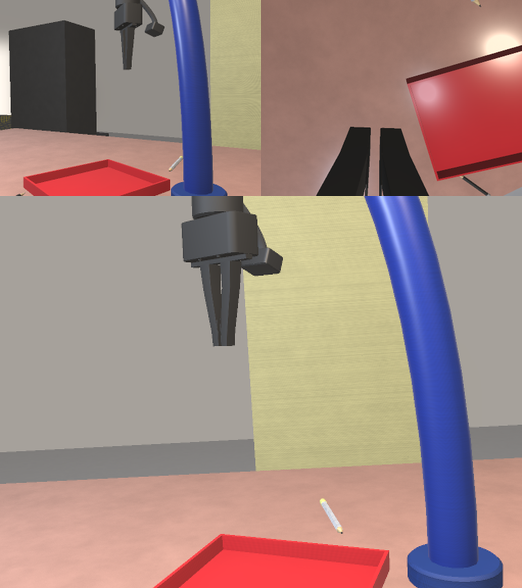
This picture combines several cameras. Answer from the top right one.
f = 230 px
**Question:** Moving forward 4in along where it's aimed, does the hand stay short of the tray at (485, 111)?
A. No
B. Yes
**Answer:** B

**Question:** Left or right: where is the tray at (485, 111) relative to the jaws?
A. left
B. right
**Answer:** B

